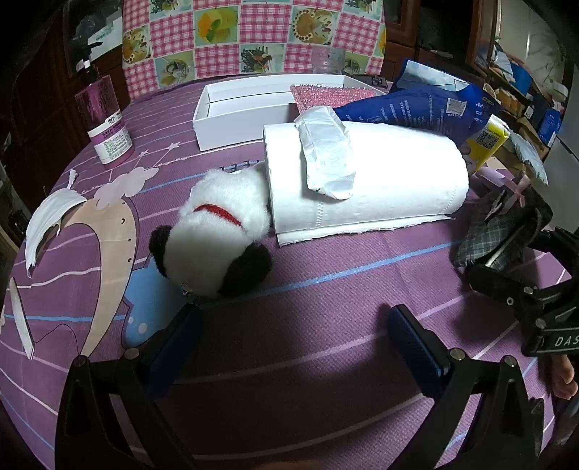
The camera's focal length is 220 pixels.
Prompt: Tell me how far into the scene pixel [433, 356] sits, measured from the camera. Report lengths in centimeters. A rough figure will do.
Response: Looks like 6 centimeters.

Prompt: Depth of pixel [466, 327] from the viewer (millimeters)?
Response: Roughly 104 millimeters from the viewpoint.

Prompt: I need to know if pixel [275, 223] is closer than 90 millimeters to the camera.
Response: No

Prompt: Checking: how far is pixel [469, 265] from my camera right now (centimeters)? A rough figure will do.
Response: Its depth is about 11 centimeters.

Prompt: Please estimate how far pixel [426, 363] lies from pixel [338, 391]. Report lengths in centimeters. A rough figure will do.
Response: They're about 5 centimeters apart.

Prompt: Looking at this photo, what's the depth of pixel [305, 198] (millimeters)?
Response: Roughly 114 millimeters.

